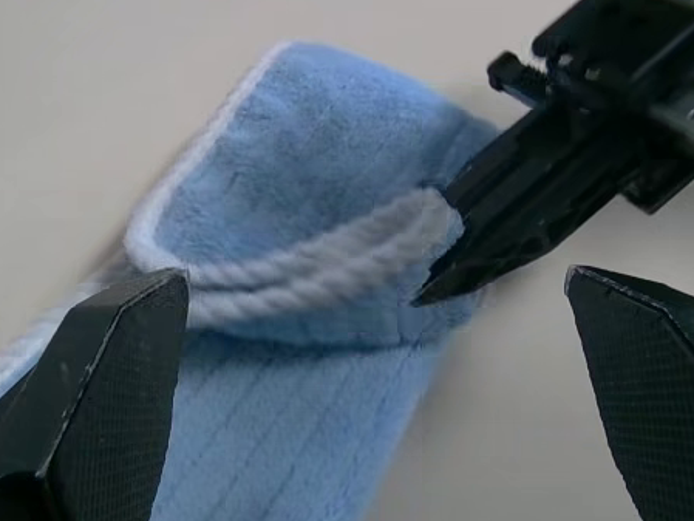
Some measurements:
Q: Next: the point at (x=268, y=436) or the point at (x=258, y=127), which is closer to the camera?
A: the point at (x=268, y=436)
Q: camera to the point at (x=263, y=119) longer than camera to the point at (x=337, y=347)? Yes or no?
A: yes
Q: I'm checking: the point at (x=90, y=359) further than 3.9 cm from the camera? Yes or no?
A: yes
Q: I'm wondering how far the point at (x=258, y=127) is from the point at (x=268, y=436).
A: roughly 12.1 cm
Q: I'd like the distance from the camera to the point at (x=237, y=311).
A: roughly 17.0 cm
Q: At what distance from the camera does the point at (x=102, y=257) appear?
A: roughly 21.8 cm
